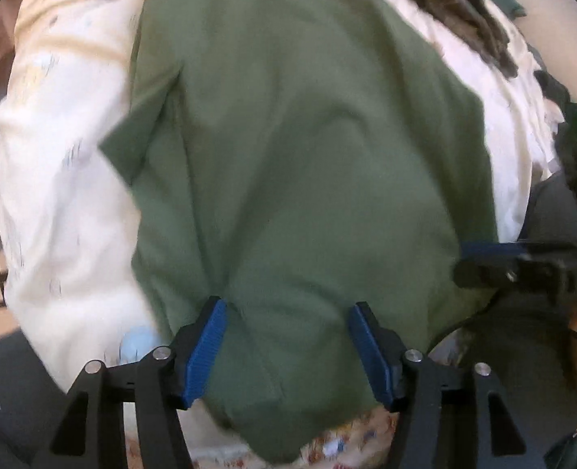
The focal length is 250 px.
Say which is more distant from the camera: point [464, 65] or the green pants near [306, 164].

point [464, 65]

So how far away from us is point [259, 283] in this picture? Use cm. Digits only.

13.3

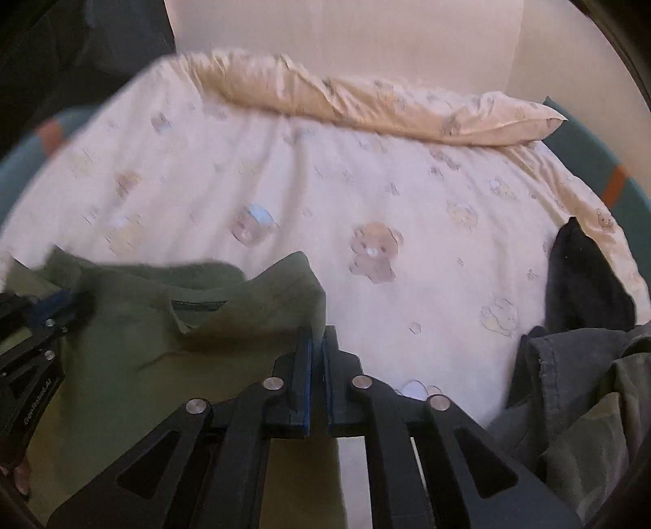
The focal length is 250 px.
Say which is more distant from the camera: point [416, 113] or the bear-print sheet near [366, 195].

point [416, 113]

So how far away from us is point [435, 123] in this picture? Use cm. Digits only.

38.5

